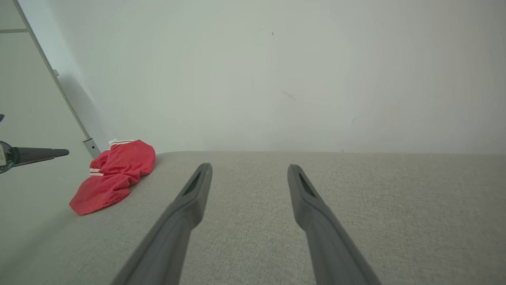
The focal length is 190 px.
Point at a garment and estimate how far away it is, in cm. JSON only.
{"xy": [119, 174], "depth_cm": 37.1}
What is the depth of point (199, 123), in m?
0.725
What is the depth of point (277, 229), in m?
0.212
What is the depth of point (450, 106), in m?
0.395
